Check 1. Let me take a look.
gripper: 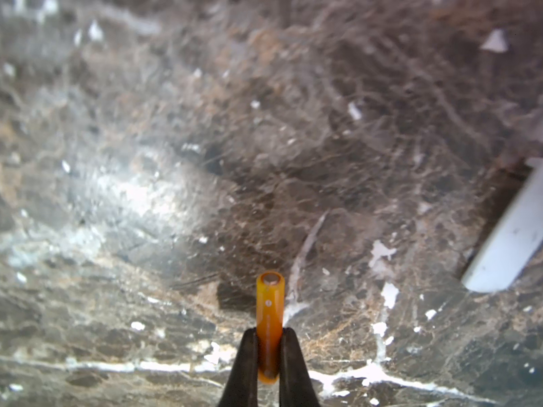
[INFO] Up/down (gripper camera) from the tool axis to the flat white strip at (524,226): up
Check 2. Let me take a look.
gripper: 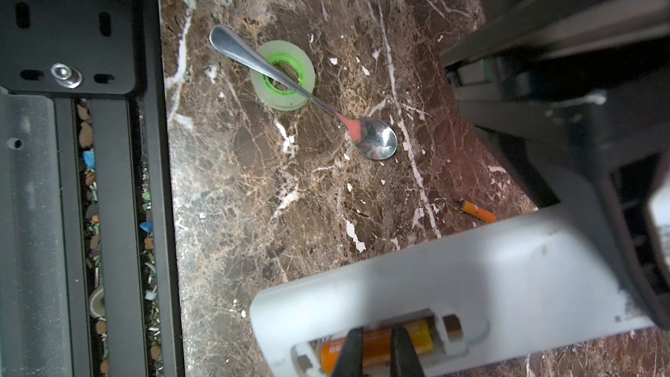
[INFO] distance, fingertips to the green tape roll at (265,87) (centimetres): 20
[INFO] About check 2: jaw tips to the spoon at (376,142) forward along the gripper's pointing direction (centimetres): 16
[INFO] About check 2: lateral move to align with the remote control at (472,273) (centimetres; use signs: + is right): +3
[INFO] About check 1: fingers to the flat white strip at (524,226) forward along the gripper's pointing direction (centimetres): 2
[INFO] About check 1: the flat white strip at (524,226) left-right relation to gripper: right
